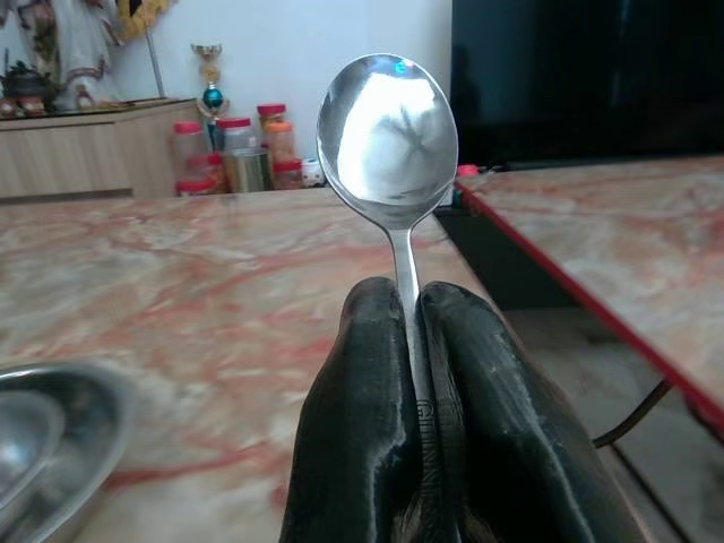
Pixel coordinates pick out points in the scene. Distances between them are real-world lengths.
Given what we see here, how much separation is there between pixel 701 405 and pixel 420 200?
0.29 m

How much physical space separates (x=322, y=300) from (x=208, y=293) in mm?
126

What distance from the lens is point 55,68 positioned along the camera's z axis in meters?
1.16

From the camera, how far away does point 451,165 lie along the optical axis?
133 millimetres

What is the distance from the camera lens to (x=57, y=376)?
276mm

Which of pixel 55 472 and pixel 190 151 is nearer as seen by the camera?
pixel 55 472

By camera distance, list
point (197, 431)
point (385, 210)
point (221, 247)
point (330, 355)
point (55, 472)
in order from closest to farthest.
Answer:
point (330, 355)
point (385, 210)
point (55, 472)
point (197, 431)
point (221, 247)

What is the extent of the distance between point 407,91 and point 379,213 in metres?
0.04

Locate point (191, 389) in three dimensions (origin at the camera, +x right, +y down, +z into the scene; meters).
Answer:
(-0.123, 0.087, 0.329)

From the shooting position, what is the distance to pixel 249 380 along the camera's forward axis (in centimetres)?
33.6

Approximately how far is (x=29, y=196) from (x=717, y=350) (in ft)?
4.01

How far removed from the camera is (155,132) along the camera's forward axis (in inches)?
43.88

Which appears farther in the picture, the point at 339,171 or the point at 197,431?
the point at 197,431

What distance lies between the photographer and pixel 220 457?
268mm

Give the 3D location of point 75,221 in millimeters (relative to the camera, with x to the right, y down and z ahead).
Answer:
(-497, -85, 788)

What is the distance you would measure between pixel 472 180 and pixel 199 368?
0.71 meters

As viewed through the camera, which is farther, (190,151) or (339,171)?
(190,151)

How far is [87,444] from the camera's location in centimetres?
22.8

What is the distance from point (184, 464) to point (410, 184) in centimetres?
22.3

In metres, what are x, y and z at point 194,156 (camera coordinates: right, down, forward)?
(-0.451, -0.304, 1.223)

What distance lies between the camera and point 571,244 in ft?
1.79

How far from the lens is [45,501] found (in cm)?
20.2

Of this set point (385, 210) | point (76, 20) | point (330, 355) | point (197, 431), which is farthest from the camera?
point (76, 20)
